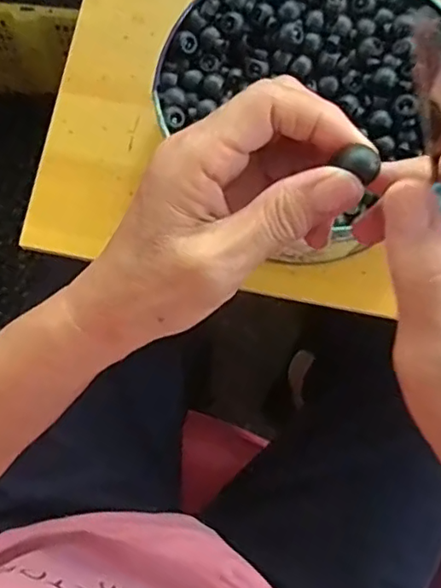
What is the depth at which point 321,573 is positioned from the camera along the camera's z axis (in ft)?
1.550

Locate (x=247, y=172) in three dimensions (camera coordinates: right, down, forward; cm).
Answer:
(1.1, -5.2, 24.4)

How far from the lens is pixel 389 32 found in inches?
13.88

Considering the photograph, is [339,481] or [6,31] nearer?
[339,481]

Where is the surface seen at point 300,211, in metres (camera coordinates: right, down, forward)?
(0.030, -0.032, 0.218)

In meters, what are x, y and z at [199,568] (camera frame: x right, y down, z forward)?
(-0.016, 0.185, 0.409)

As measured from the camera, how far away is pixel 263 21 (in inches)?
14.00

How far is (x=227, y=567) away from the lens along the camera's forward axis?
42.8cm

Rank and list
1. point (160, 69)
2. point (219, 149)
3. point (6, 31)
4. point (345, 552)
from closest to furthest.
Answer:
point (219, 149) < point (160, 69) < point (345, 552) < point (6, 31)

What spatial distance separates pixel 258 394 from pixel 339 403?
396 millimetres

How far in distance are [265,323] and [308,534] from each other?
435 mm

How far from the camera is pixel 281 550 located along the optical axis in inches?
19.38

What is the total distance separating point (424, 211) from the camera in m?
0.201

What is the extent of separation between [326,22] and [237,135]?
0.191 meters

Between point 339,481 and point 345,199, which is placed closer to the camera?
point 345,199

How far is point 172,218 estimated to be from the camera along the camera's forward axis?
0.714ft

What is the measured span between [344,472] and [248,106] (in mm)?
355

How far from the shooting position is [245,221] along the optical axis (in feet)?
0.721

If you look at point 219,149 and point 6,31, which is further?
point 6,31

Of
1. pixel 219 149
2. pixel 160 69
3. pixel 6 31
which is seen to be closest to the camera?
pixel 219 149

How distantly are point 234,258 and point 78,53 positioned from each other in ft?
0.915

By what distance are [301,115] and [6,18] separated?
0.670 metres

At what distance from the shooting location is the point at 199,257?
0.216 metres
